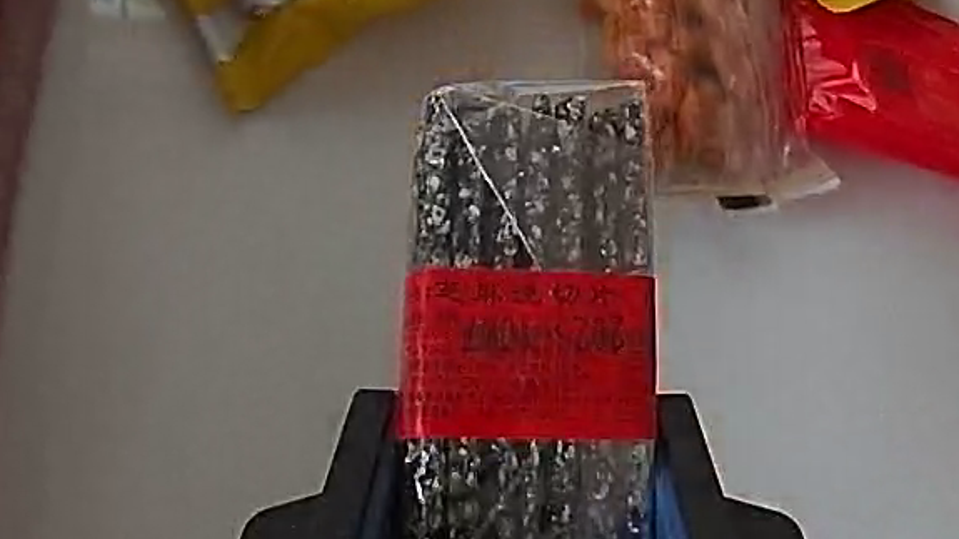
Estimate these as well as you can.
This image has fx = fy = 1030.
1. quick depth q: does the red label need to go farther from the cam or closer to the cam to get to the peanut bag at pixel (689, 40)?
farther
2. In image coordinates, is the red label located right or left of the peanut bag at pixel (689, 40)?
left
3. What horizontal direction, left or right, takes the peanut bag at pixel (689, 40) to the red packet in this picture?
right
